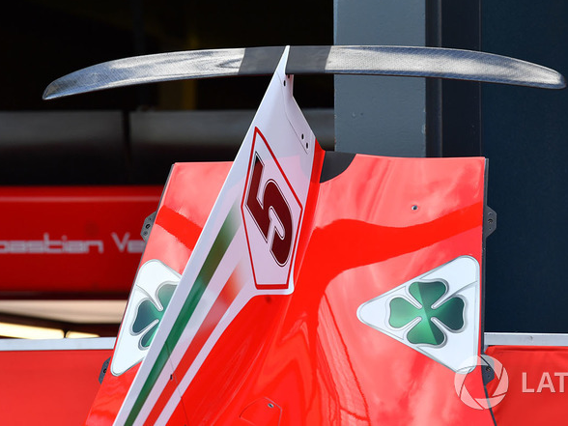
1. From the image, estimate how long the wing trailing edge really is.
Approximately 83 cm.
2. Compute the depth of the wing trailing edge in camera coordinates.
Maybe 163 cm.
